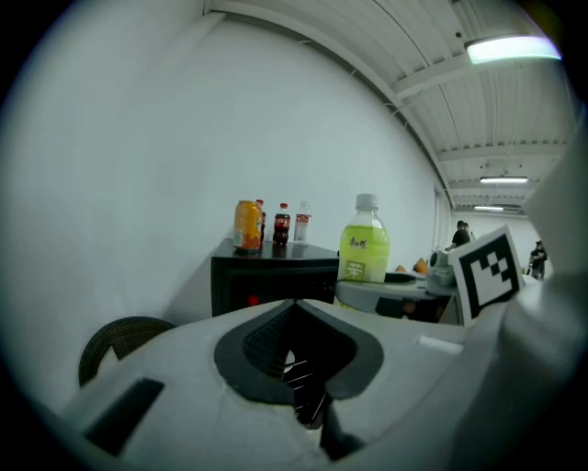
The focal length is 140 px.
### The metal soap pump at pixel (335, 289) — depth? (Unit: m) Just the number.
No metal soap pump visible.

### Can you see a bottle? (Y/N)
Y.

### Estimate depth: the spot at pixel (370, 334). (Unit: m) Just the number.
0.057

